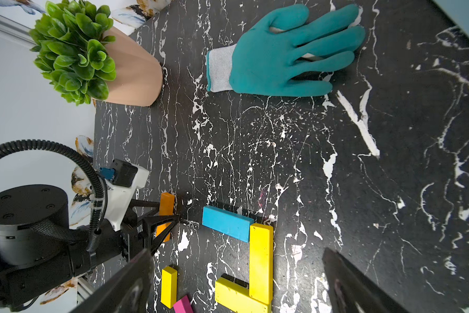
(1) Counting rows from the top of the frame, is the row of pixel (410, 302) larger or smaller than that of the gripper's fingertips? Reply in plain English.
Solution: The row number is larger for pixel (410, 302).
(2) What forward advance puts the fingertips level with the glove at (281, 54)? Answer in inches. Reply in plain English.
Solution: Only counting the approach direction, the glove at (281, 54) is forward of the fingertip plane by 8 inches.
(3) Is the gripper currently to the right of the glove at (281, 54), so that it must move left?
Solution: no
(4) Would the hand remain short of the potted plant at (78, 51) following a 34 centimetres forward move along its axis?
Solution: no
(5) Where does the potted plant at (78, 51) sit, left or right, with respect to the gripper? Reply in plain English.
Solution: Relative to my fingers, the potted plant at (78, 51) is on my left.
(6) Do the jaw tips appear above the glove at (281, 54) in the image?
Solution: No.
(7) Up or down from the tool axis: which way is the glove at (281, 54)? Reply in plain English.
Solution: For pointing at the glove at (281, 54), the required vertical shift in the tool frame is up.
